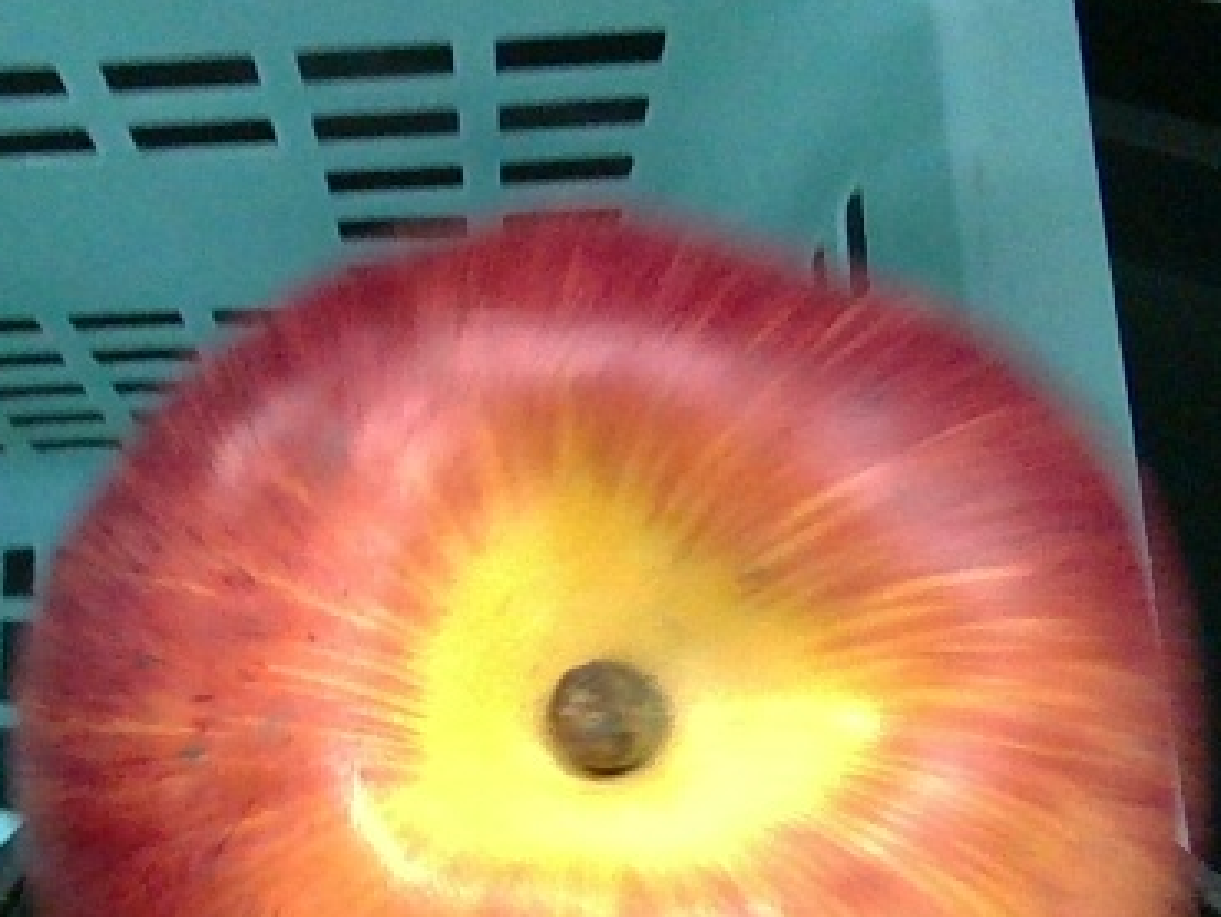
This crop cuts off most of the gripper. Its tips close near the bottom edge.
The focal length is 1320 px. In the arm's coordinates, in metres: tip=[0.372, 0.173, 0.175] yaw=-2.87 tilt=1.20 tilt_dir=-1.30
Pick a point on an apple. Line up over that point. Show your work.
Apple: pixel (597, 766)
Going straight down, the gripper lands at: (583, 874)
Gap right in the image ≈ -0.001 m
Gap up in the image ≈ -0.008 m, after correcting for the viewing angle (in raw pixels, the point is above the landing spot)
Image right, in the arm's axes = (cos(yaw), sin(yaw)) = (cos(-2.87), sin(-2.87)) = (-0.963, -0.268)
Image up, in the arm's axes = (-sin(yaw), cos(yaw)) = (0.268, -0.963)
Move = gap right × image right + gap up × image up = -0.001 × (-0.963, -0.268) + (-0.008) × (0.268, -0.963) = (-0.001, 0.008) m
Goal = tip + move = (0.372, 0.173) + (-0.001, 0.008) = (0.371, 0.181) m
Length of the move = √((-0.001)² + 0.008²) = 0.008 m
Lined up before the move (within 0.02 m)? 0.008 < 0.02, so yes
